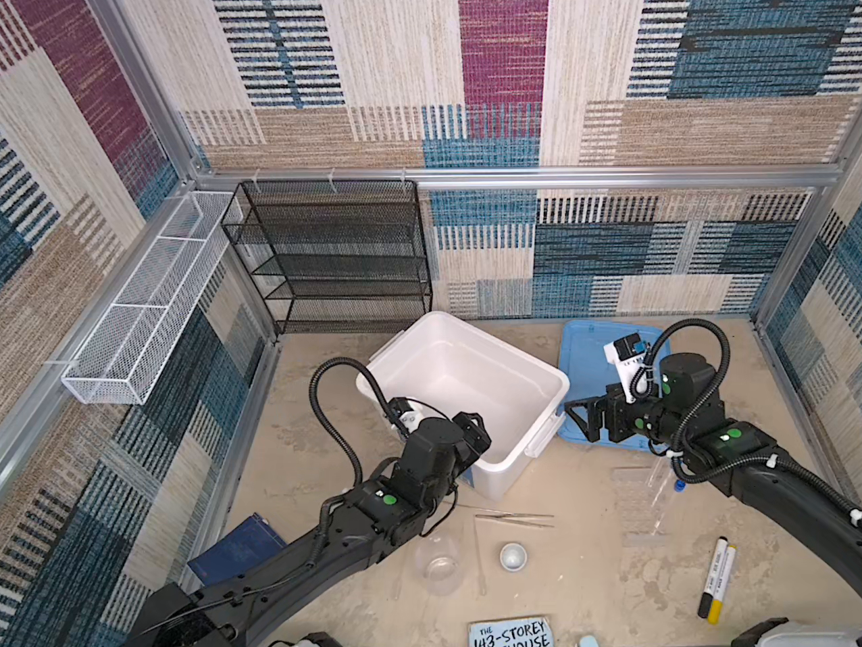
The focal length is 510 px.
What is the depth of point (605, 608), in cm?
82.1
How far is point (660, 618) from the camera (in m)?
0.817
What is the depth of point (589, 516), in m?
0.923
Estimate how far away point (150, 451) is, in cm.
83.3
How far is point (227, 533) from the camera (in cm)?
89.8
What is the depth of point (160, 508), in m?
0.848
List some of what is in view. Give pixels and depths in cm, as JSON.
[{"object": "clear test tube rack", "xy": [645, 517], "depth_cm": 90.9}, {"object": "metal tweezers", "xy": [519, 518], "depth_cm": 91.8}, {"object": "black mesh shelf rack", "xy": [305, 244], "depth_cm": 110.6}]
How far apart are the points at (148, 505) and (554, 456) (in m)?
0.699
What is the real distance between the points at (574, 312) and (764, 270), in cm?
44.4
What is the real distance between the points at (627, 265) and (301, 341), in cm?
78.1
